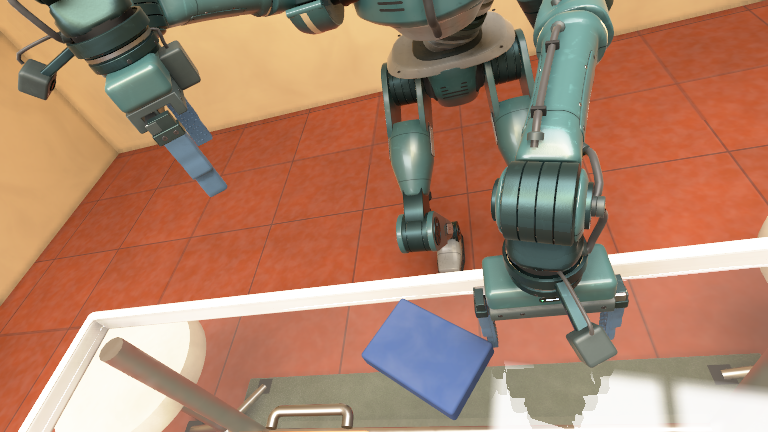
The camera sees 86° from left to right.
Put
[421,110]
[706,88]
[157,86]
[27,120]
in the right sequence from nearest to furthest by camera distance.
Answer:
[157,86], [421,110], [706,88], [27,120]

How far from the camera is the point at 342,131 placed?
7.472 ft

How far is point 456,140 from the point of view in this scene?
193.4cm

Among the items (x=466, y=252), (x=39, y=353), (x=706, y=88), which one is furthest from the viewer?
(x=39, y=353)

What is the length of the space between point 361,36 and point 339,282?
4.457 ft

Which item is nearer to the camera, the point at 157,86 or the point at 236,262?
the point at 157,86

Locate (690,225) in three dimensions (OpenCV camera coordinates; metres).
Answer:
(0.963, 0.030, 1.310)

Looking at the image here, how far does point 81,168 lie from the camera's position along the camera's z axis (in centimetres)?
267.2

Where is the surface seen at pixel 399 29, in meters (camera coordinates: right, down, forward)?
(0.030, -0.360, 0.806)

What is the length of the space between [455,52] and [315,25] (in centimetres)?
34.7

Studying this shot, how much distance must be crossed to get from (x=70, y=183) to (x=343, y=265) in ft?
6.78

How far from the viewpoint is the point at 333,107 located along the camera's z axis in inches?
97.77

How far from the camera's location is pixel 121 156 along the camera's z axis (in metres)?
2.91

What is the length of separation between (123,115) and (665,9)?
123.74 inches

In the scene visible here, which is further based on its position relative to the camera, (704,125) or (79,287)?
(79,287)

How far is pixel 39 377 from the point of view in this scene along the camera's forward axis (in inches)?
67.56

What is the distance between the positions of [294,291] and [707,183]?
4.761ft

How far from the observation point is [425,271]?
149.4 cm

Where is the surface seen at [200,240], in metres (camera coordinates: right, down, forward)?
(-0.883, 0.118, 2.007)

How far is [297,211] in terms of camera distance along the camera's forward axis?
6.347 ft

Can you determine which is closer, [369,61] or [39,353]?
[39,353]

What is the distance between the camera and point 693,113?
5.295 ft

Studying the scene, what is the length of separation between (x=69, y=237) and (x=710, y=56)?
132.53 inches
